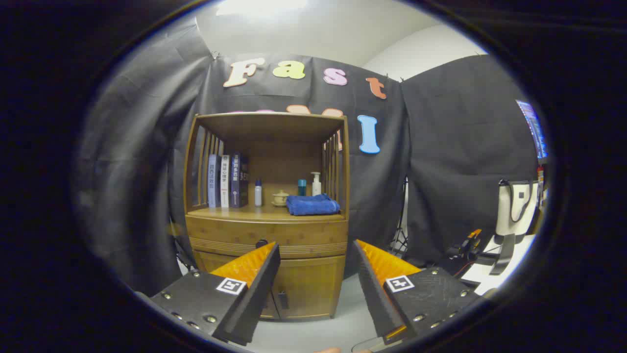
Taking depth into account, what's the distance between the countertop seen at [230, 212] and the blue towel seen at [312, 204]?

295mm

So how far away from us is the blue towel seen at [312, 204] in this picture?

532mm

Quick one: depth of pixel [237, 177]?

603mm

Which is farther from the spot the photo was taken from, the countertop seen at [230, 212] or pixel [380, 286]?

the countertop seen at [230, 212]

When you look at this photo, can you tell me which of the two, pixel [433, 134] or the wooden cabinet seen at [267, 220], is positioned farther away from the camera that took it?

pixel [433, 134]

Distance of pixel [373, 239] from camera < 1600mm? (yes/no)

yes

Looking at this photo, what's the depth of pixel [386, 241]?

1109mm

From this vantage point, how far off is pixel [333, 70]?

932mm

